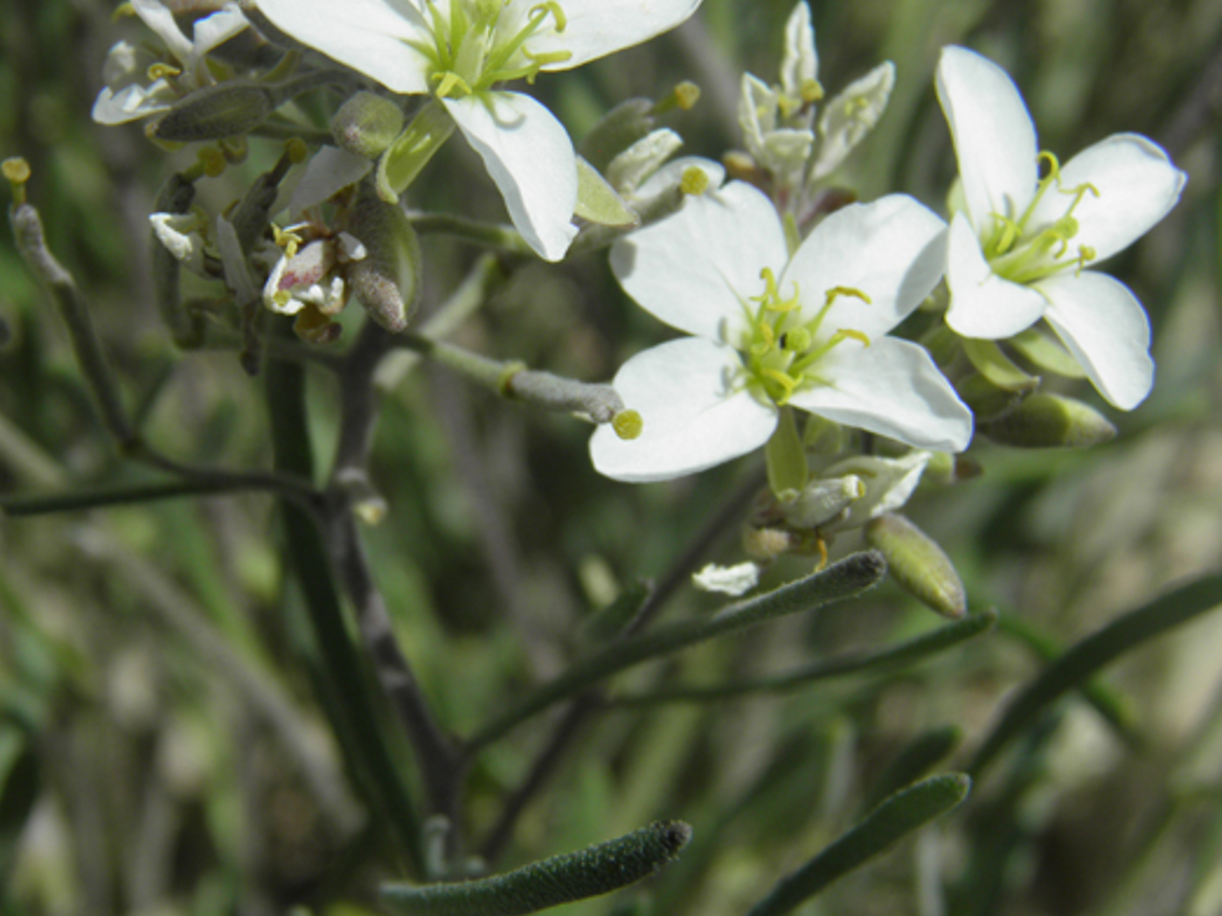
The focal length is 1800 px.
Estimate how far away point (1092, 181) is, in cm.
9.6
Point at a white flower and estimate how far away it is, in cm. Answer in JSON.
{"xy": [779, 332], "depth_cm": 9.2}
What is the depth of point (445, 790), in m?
0.10
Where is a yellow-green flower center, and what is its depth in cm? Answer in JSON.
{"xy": [480, 36], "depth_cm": 8.5}
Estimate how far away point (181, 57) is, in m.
0.09
